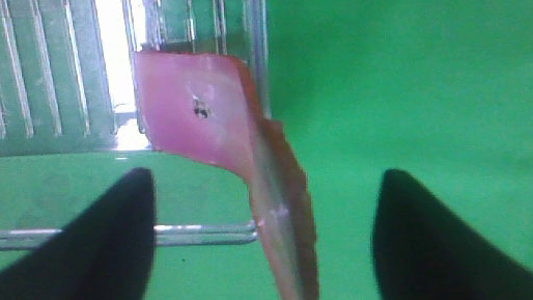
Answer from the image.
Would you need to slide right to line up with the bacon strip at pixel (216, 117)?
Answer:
No
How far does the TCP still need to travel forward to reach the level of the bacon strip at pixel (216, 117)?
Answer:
Approx. 65 mm
